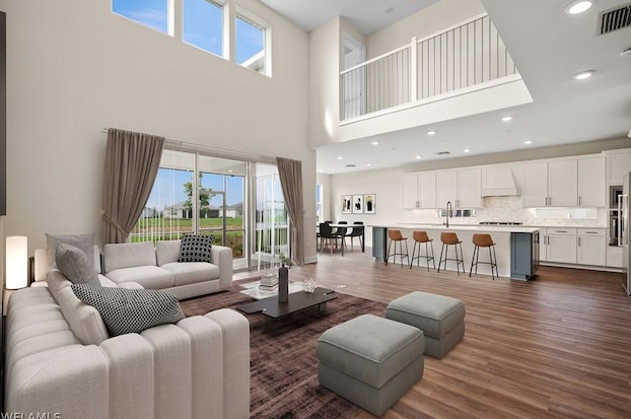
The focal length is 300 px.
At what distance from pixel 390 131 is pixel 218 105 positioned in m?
3.36

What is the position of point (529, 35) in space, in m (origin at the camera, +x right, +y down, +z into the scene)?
(1.99, -1.63, 2.79)

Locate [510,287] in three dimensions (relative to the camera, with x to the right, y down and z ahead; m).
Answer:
(3.24, 1.29, 4.93)

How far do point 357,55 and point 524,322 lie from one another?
24.5 ft

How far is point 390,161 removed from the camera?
9.29 meters

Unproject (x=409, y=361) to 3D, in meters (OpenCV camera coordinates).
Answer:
(0.66, 1.08, 2.09)

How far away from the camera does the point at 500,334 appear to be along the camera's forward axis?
307 cm

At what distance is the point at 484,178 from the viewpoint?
794cm

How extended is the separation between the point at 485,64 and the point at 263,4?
5.14 m

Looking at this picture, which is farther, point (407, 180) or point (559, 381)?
point (407, 180)

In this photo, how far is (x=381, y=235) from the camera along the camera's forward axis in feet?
24.1

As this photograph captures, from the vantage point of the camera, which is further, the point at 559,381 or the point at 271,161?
the point at 271,161

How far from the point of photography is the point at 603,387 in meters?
2.17

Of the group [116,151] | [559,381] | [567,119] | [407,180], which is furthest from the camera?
[407,180]

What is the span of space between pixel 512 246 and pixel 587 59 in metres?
3.47

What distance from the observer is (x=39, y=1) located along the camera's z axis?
3921mm

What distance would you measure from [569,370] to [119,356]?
3.15 metres

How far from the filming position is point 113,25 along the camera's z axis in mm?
4519

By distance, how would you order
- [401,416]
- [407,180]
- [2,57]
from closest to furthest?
[401,416]
[2,57]
[407,180]

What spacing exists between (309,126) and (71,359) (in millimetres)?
6780

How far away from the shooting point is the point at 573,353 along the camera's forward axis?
267 centimetres

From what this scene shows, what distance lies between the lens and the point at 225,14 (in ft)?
19.5

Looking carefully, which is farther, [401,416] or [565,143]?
[565,143]
